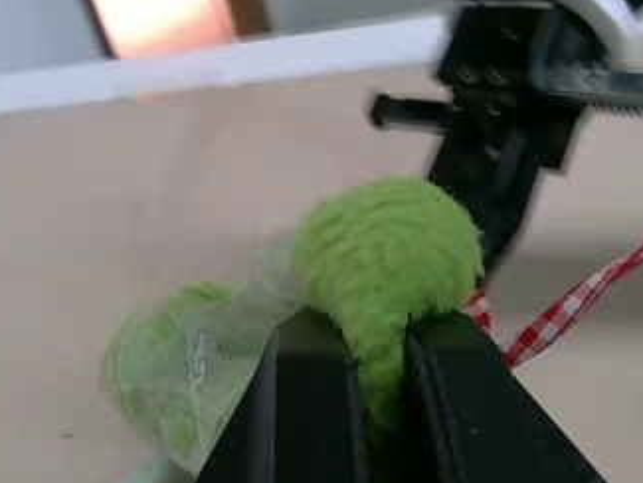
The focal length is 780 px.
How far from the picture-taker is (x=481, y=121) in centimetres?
24.9

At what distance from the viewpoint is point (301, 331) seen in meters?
0.082

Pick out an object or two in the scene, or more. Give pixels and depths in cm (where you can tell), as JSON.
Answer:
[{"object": "plush", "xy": [386, 260], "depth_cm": 8.5}, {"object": "red checked cord", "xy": [624, 266]}]

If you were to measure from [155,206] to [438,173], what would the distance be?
0.977ft

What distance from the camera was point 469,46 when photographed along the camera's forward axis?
0.774 ft

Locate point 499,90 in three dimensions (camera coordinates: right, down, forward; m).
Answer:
(0.054, -0.045, 0.236)

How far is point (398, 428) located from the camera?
0.080 metres

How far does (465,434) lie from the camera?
0.066m

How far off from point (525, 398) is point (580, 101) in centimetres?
18.5

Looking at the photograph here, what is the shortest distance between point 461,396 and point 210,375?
59mm

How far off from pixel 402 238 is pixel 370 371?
0.015 m

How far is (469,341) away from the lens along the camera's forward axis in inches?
3.07

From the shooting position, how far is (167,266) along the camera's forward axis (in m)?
0.464

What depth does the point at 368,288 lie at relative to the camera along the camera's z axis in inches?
3.34

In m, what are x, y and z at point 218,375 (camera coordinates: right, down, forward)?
(-0.016, 0.021, 0.120)
